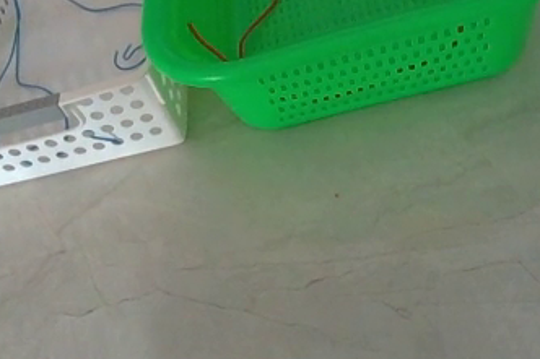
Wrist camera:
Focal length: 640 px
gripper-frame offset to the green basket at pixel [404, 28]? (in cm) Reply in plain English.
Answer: The TCP reaches the green basket at pixel [404, 28] after a tool-frame translation of 9.2 centimetres right, 4.9 centimetres down and 25.0 centimetres forward.
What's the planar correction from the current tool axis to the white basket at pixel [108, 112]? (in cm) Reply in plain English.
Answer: The sideways and vertical offset from the gripper's axis to the white basket at pixel [108, 112] is 8.0 centimetres left and 12.9 centimetres down.
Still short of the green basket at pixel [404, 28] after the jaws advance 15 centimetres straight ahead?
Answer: Yes.
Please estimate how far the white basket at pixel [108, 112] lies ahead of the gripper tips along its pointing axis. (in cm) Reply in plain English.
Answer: Projected onto the approach axis, the distance from the fingertips to the white basket at pixel [108, 112] comes to 30.2 centimetres.
